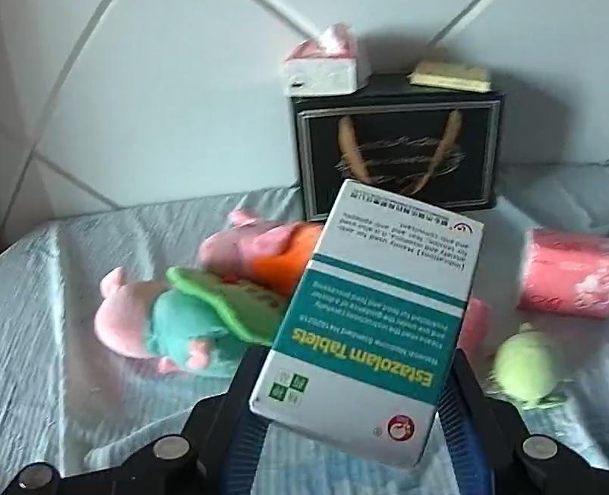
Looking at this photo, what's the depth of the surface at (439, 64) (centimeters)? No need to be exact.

63 centimeters.

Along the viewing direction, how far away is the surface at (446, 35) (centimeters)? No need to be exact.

62 centimeters.

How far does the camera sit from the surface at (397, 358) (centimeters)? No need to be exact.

9 centimeters.

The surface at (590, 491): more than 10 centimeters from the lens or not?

No.

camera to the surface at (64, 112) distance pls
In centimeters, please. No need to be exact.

66 centimeters.

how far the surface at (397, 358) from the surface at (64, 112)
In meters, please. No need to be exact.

0.73 meters.

